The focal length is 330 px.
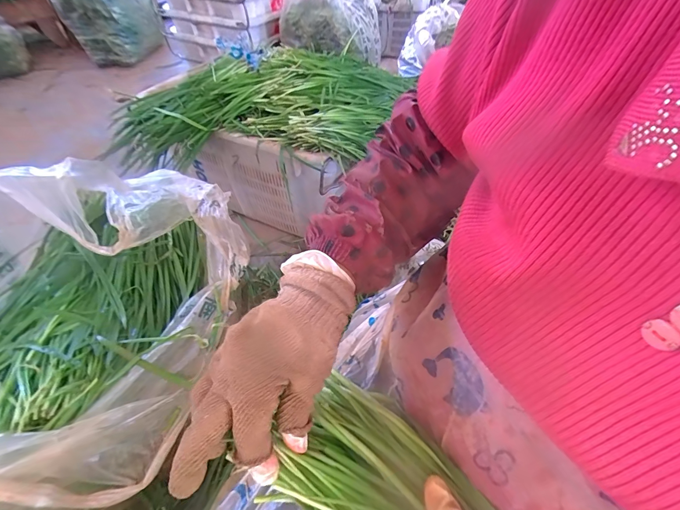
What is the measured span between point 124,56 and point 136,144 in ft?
3.896

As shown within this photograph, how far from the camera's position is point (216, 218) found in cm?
53.2

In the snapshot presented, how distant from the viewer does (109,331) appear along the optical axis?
0.470 metres

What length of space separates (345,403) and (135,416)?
270 millimetres

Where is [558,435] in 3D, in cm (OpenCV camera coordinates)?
(11.8, 9.8, 17.8)

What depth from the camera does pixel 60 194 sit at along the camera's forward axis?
1.680 ft

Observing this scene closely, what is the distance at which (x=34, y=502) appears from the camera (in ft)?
1.098

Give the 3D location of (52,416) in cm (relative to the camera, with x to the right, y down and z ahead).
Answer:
(-32.4, 18.2, 37.1)

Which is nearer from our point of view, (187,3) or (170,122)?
(170,122)

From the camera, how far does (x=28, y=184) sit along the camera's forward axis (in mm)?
498

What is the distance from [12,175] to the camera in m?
0.489

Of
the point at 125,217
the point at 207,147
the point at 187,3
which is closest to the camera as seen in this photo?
the point at 125,217

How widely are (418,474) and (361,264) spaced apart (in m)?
0.161

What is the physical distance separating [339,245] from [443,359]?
4.96 inches

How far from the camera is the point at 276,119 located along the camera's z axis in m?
0.800

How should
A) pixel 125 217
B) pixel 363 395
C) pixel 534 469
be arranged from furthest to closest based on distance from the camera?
pixel 125 217 → pixel 363 395 → pixel 534 469

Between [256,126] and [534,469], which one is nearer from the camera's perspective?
[534,469]

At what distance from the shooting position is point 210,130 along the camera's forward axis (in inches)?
30.89

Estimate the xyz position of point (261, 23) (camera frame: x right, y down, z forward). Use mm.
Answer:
(-277, -813, 1158)

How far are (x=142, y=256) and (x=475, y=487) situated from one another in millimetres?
563

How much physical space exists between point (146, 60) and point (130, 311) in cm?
166.9

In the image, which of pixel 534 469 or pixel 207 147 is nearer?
pixel 534 469

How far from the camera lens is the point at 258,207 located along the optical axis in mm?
1001
